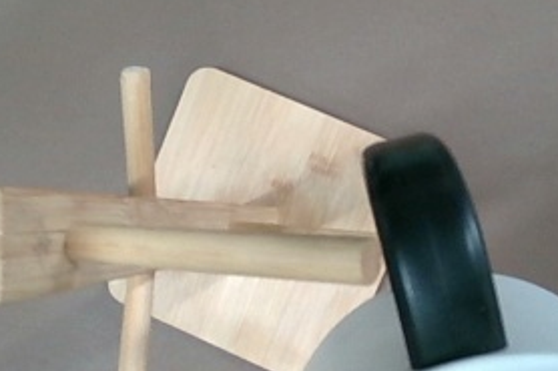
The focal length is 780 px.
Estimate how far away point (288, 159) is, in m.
0.484
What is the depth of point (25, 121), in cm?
51.8
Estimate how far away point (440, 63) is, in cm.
48.0
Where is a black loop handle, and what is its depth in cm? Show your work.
Pixel: (424, 215)
Edge pixels: (406, 137), (461, 357)
Apparent size = sqrt((461 - 406)^2 + (357 - 137)^2) = 227 px
True size: about 3.5 cm
Distance = focal length * true size / apparent size = 780 * 3.5 / 227 = 12.0 cm
